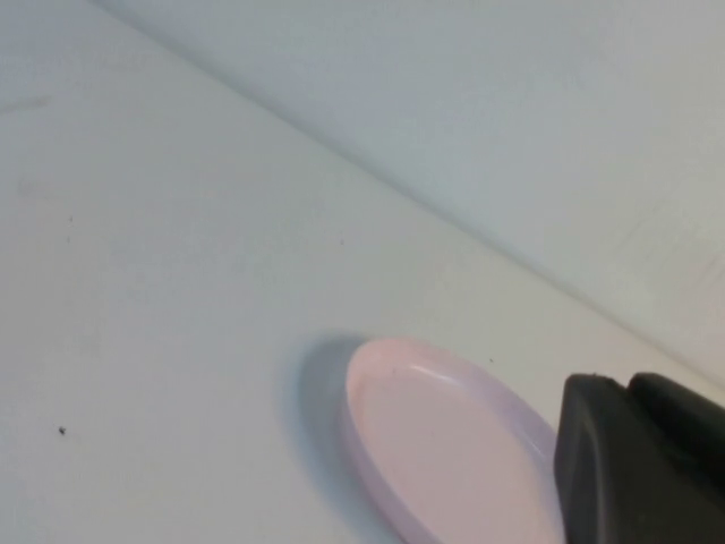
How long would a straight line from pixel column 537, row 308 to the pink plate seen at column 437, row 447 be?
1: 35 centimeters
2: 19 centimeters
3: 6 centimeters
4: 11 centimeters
1
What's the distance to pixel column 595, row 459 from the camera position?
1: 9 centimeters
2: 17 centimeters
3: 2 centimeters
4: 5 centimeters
1
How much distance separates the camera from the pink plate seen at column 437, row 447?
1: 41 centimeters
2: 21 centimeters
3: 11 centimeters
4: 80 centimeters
1
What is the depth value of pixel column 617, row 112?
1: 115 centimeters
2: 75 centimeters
2
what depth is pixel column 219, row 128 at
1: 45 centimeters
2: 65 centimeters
2
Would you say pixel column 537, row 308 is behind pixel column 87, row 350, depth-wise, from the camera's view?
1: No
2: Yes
2
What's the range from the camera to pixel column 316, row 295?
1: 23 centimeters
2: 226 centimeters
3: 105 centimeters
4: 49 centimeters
4
